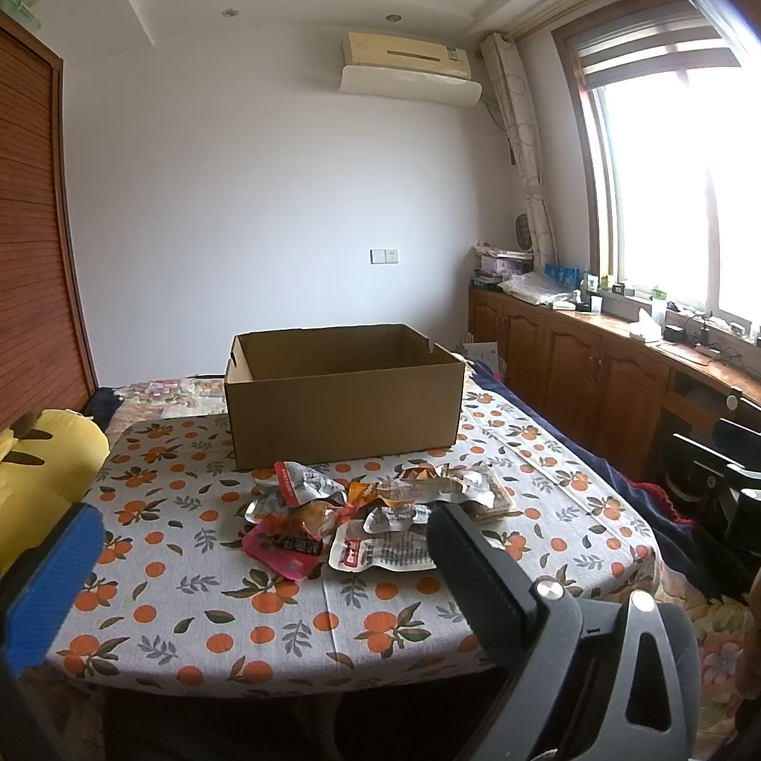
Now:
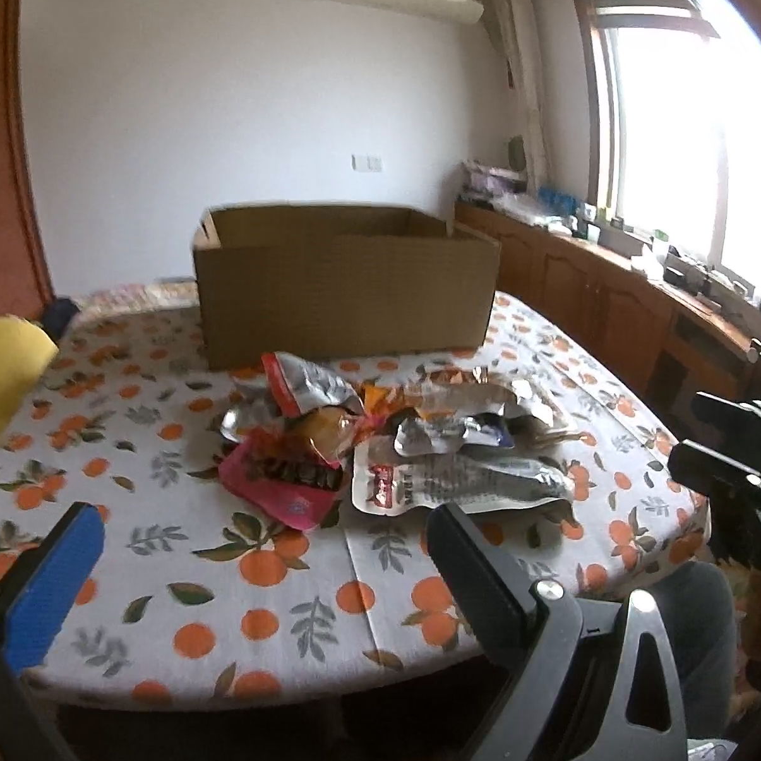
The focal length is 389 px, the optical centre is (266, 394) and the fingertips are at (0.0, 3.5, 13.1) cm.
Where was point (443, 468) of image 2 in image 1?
[396, 540]
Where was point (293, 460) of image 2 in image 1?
[292, 535]
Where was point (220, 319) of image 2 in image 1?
[245, 433]
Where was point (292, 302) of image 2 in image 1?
[298, 422]
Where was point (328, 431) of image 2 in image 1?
[315, 517]
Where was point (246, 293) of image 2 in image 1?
[264, 416]
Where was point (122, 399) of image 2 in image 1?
[171, 490]
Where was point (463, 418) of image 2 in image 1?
[417, 505]
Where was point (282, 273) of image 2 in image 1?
[291, 402]
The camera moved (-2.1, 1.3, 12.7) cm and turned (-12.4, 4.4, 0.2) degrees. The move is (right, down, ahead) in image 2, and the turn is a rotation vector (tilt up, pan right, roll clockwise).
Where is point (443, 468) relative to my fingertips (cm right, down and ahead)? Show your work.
In image 1: (396, 540)
Lens distortion: large, but it mostly cancels out here
With the camera's turn undone = (396, 540) rotated by (12.4, -4.4, -0.2) degrees = (358, 447)
Parallax in x = 358 - 443 = -85 px
Pixels from centre = 358 - 266 = 92 px
Depth = (focal length * move right - pixels from centre * move ahead) / parallax = (389 * (-2.1) - 92 * 12.7) / (-85) = (-816.9 - 1168.4) / (-85) = -1985.3 / (-85) = 23.4 cm
Right of the camera ~ 11.6 cm
Down from the camera ~ 4.8 cm
Offset = (right, down, depth) - fingertips = (11.6, 4.8, 23.4) - (0.0, 3.5, 13.1) = (11.6, 1.3, 10.3) cm
Between the fingers? no
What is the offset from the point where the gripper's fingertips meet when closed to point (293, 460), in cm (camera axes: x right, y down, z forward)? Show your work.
In image 1: (292, 535)
Lens distortion: small
With the camera's turn undone = (292, 535) rotated by (12.4, -4.4, -0.2) degrees = (262, 445)
Parallax in x = 262 - 293 = -31 px
Pixels from centre = 262 - 266 = -4 px
Depth = (focal length * move right - pixels from centre * move ahead) / parallax = (389 * (-2.1) - (-4) * 12.7) / (-31) = (-816.9 - (-50.8)) / (-31) = -766.1 / (-31) = 24.7 cm
Right of the camera = (x - centre x) * depth / focal length = (293 - 266) * 24.7 / 389 = 1.7 cm
Down from the camera = (y - centre y) * depth / focal length = (460 - 394) * 24.7 / 389 = 4.2 cm
Offset = (right, down, depth) - fingertips = (1.7, 4.2, 24.7) - (0.0, 3.5, 13.1) = (1.7, 0.7, 11.6) cm
Between the fingers? no
